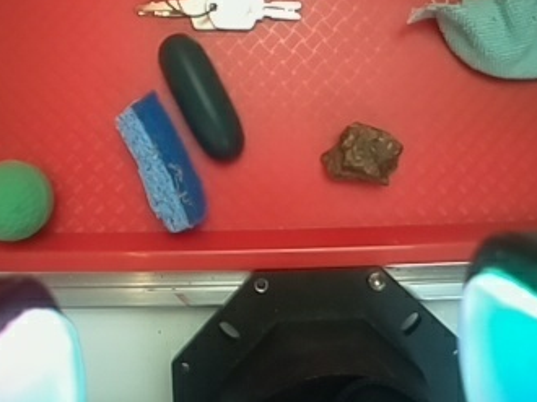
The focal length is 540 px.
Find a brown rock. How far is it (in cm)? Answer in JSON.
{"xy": [363, 152], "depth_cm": 29.5}
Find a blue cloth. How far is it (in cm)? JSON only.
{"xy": [526, 13], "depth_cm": 30.4}
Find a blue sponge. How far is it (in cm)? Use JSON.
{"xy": [160, 163], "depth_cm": 28.7}
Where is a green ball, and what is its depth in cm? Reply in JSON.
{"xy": [12, 199], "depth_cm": 27.8}
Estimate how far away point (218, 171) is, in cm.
30.5
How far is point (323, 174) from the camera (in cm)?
30.6
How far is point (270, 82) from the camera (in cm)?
31.1
